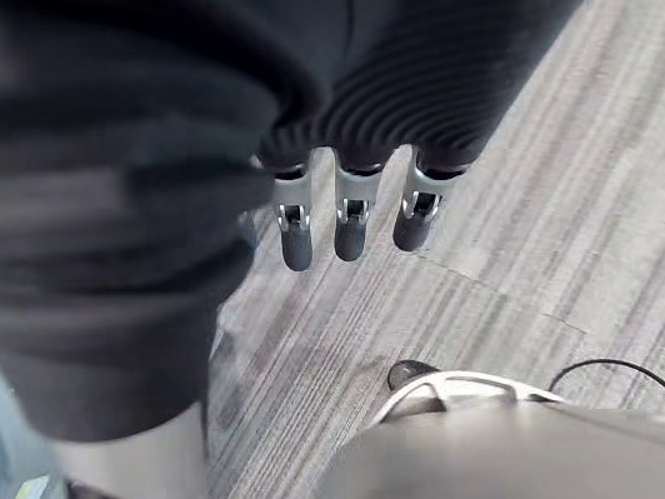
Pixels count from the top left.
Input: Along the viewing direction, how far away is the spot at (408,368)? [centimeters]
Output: 57.8
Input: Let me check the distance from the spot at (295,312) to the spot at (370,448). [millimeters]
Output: 545
